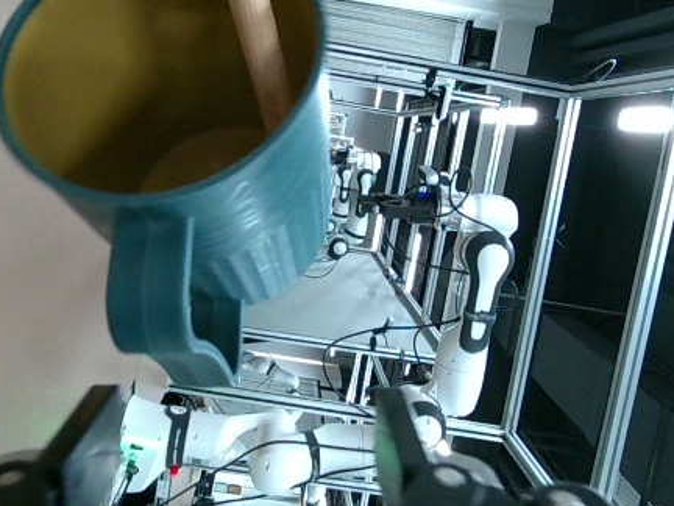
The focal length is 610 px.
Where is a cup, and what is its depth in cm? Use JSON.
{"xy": [124, 103], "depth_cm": 17.4}
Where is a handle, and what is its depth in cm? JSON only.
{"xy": [180, 327], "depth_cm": 12.7}
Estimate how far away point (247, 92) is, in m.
0.184
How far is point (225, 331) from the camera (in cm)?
17.0
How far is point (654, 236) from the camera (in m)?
1.662
